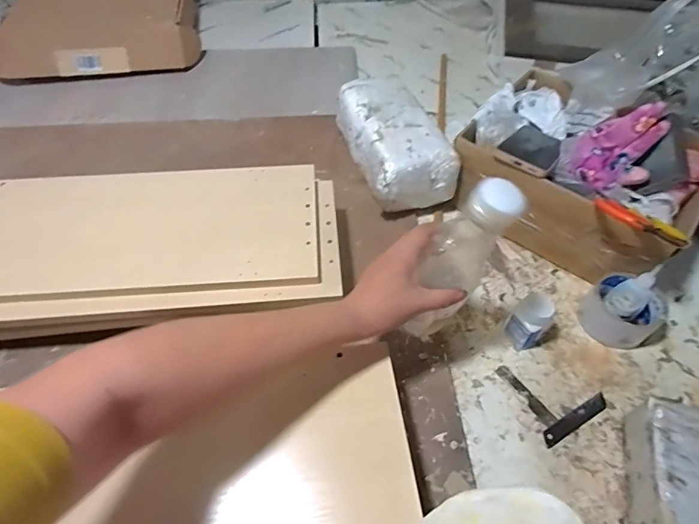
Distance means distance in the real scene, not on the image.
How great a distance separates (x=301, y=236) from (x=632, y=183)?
0.49 meters

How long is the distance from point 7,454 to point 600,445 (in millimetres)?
537

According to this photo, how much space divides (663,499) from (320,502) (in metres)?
0.31

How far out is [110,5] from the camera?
1051mm

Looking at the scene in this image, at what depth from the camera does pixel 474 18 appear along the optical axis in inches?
42.91

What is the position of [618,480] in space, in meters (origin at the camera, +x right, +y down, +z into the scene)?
(0.288, 0.233, 0.462)

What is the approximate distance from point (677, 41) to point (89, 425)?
0.88 metres

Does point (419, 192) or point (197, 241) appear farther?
point (419, 192)

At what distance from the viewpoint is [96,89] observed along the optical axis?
93.4 cm

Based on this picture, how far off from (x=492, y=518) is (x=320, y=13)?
3.913ft

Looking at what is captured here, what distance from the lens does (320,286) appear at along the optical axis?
50.7 cm

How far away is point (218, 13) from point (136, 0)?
0.20m

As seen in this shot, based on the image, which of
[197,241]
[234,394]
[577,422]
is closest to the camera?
[234,394]

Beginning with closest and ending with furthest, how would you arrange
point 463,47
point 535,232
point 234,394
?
1. point 234,394
2. point 535,232
3. point 463,47

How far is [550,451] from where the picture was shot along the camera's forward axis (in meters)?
0.48

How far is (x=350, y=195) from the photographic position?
716 millimetres

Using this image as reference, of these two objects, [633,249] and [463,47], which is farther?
[463,47]

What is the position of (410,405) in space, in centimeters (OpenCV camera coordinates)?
(7.1, 16.5, 49.7)

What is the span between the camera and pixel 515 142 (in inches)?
29.34

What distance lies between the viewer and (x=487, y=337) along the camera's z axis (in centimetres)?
56.8

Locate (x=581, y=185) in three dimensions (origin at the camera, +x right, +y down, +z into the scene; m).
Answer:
(0.321, -0.106, 0.598)

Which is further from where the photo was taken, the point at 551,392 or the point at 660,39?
the point at 660,39

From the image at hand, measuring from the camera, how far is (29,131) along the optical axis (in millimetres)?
848
